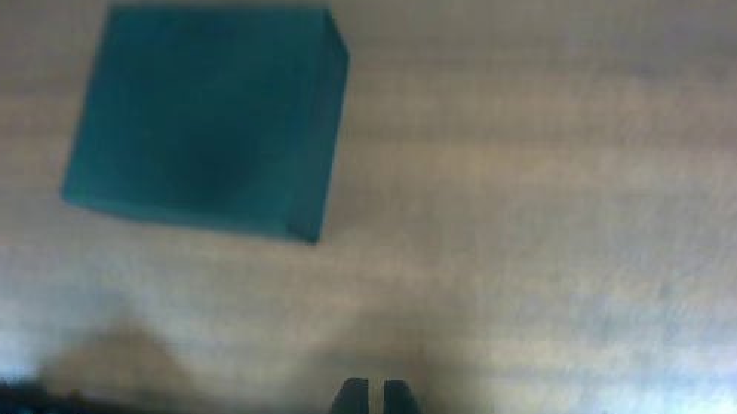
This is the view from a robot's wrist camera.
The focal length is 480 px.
the spot at pixel column 177, row 196 camera range:
38.1 cm.
range to the spot at pixel column 423, row 242:
41.9 cm.
the spot at pixel column 25, row 248 depth value:
50.4 cm.
estimated depth of the spot at pixel column 577, row 382:
36.9 cm.
the spot at pixel column 650, row 297 camera range:
37.1 cm.
the spot at pixel column 453, row 290 z-depth:
40.4 cm.
camera depth of the spot at pixel column 496, row 24:
44.9 cm.
